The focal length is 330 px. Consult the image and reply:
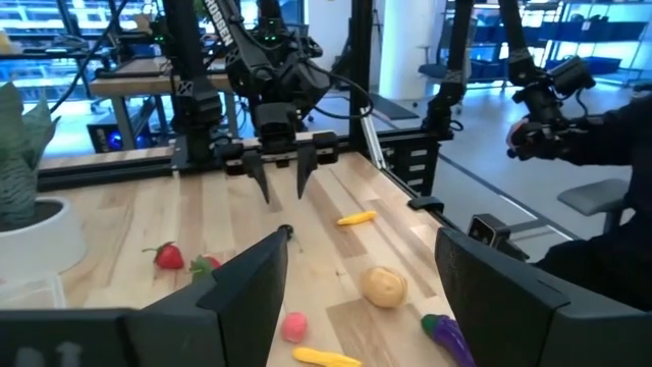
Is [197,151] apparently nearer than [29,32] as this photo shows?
Yes

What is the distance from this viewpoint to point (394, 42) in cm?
482.1

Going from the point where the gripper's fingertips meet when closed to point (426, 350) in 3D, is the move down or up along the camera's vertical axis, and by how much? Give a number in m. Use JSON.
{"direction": "down", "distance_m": 0.145}

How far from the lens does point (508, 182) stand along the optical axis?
8.566 feet

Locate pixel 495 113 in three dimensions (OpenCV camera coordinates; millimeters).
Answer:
(2254, -993, 4451)

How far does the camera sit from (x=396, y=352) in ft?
1.076

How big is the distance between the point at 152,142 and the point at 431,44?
4.103 metres

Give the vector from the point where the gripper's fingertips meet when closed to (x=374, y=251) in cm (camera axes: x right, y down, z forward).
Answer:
(5.4, 7.3, 36.2)

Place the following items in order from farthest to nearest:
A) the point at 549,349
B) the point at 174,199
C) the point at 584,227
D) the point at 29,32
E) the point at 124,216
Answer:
1. the point at 29,32
2. the point at 584,227
3. the point at 174,199
4. the point at 124,216
5. the point at 549,349

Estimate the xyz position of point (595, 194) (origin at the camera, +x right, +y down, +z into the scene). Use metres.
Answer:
(0.526, 0.014, 0.645)

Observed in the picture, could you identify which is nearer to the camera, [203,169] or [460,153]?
[203,169]

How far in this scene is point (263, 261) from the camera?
0.081m

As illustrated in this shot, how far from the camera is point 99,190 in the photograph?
630 millimetres

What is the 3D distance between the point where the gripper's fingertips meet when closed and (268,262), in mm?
37

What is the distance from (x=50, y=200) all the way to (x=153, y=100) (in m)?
2.819

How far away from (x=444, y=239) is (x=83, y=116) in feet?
14.972

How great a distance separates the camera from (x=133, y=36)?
9.738 ft

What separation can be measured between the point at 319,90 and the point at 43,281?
0.417 meters

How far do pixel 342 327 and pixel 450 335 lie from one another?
11.0cm

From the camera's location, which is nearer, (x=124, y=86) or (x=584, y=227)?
(x=124, y=86)

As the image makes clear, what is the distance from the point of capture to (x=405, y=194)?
0.624 meters

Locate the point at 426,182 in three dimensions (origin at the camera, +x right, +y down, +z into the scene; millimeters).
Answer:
(272, -11, 925)

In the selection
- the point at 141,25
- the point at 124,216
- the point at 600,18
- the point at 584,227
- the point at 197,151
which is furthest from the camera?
the point at 600,18

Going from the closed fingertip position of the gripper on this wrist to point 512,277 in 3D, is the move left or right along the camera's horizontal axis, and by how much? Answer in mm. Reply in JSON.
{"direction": "right", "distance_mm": 29}

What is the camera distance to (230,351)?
0.063 m

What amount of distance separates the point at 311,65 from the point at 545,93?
0.406m

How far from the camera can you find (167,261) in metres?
0.423
